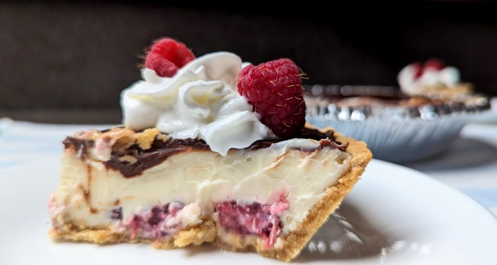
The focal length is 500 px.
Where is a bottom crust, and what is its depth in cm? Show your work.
Position in the image: (235, 240)
Edges: (54, 237), (359, 177)
Apparent size = sqrt((359 - 54)^2 + (237 - 177)^2) = 311 px
Actual size ≈ 9.8 cm
Distance from the camera = focal length * actual size / apparent size = 500 * 9.8 / 311 = 15.8 cm
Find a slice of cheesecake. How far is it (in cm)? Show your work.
Position in the image: (203, 189)
Edges: (54, 194), (356, 179)
Apparent size = sqrt((356 - 54)^2 + (194 - 179)^2) = 302 px
Actual size ≈ 9.9 cm
Distance from the camera = focal length * actual size / apparent size = 500 * 9.9 / 302 = 16.4 cm
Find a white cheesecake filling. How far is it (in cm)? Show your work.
Position in the image: (202, 184)
Edges: (53, 196), (346, 169)
Apparent size = sqrt((346 - 53)^2 + (196 - 169)^2) = 294 px
Actual size ≈ 9.6 cm
Distance from the camera = focal length * actual size / apparent size = 500 * 9.6 / 294 = 16.3 cm
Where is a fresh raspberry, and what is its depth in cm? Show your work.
Position in the image: (275, 95)
Edges: (258, 65), (296, 131)
Apparent size = sqrt((296 - 258)^2 + (131 - 65)^2) = 76 px
Actual size ≈ 2.4 cm
Distance from the camera = focal length * actual size / apparent size = 500 * 2.4 / 76 = 15.8 cm
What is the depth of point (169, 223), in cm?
16.5
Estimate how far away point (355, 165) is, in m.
0.152
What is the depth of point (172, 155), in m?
0.164
